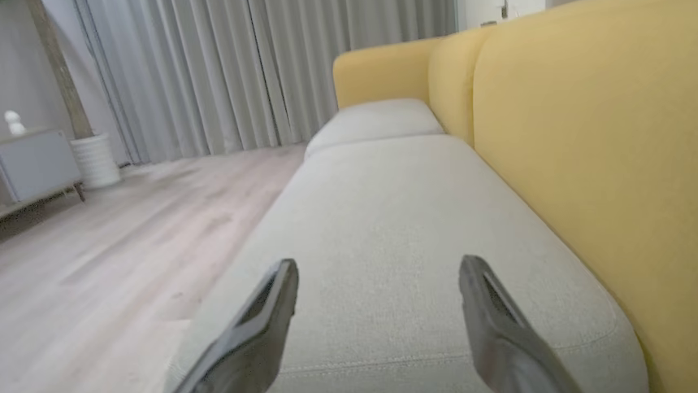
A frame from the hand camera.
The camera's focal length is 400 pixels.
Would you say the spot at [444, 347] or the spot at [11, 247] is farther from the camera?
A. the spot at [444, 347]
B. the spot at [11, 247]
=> B
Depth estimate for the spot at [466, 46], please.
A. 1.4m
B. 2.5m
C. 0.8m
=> A
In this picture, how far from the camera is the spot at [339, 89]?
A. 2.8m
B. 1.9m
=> A
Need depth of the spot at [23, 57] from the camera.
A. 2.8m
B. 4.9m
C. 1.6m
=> A
